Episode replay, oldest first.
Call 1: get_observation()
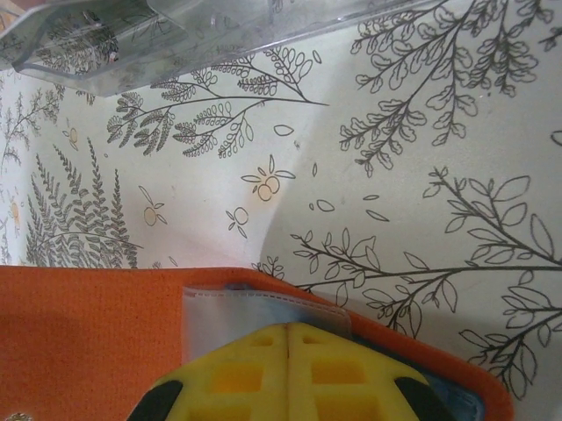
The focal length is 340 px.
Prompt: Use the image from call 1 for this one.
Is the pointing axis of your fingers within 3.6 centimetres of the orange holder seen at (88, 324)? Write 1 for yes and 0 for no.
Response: 0

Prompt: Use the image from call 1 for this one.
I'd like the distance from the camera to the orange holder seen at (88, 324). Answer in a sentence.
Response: I'd say 9.8 centimetres.

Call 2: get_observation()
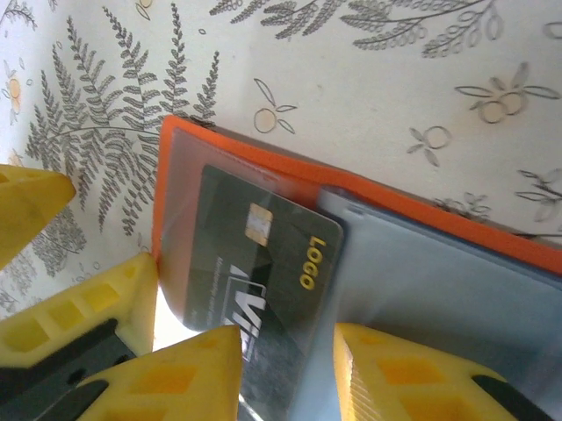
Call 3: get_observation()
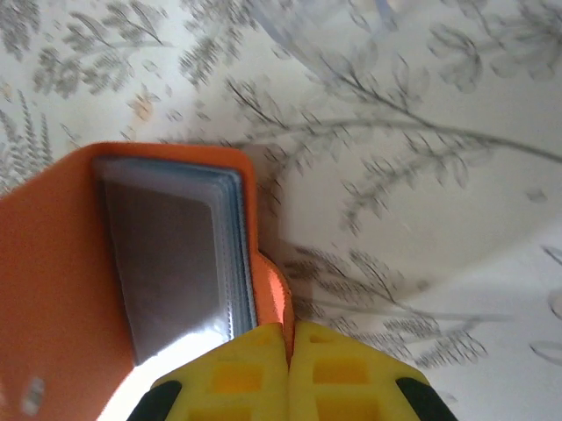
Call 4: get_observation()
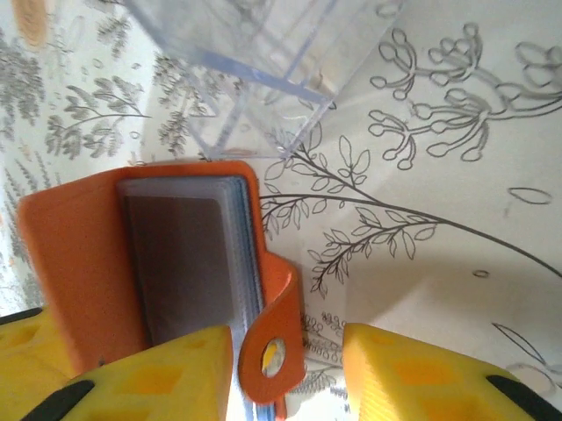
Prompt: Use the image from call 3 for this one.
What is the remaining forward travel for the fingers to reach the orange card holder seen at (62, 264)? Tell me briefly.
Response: 4.0 centimetres more.

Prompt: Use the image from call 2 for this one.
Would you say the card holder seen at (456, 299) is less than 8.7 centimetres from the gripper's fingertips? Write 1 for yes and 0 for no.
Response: 1

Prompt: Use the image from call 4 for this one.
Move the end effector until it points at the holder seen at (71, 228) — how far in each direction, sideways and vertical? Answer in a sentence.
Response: Shift it 7.1 centimetres to the left and 1.9 centimetres up.

